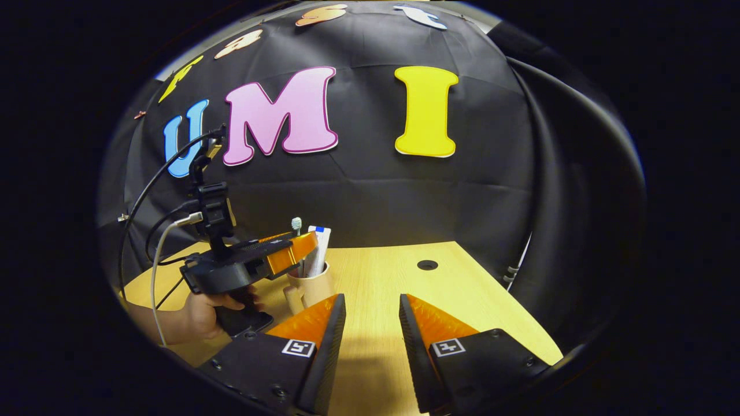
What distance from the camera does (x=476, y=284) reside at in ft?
1.09

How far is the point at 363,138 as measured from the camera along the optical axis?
452 mm

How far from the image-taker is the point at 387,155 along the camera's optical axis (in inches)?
18.60

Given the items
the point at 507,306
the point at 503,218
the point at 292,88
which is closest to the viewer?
the point at 507,306

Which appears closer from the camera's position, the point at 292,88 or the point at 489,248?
the point at 292,88

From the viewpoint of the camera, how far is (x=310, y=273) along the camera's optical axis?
0.31 metres

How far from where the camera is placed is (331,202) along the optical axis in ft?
1.72

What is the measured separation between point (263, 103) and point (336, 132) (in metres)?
0.26

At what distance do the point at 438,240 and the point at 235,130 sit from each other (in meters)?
0.76

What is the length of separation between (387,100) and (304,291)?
0.53m

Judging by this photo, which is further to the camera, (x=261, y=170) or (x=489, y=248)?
(x=489, y=248)

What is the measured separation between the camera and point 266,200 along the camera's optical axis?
0.51 metres

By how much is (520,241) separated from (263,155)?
923 mm

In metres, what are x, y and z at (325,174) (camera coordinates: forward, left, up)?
(0.487, 0.125, 0.119)

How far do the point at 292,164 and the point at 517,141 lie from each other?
2.308 feet

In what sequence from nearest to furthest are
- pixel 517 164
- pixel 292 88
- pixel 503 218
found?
pixel 292 88, pixel 517 164, pixel 503 218

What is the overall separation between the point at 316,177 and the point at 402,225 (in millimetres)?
300

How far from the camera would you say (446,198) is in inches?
20.46

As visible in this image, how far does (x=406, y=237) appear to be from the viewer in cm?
58.0

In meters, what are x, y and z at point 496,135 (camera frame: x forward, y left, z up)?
(0.417, -0.379, 0.266)

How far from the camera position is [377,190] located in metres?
0.51

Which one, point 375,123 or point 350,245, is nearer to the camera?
point 375,123

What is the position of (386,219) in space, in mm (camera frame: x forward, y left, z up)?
(551, -47, -23)
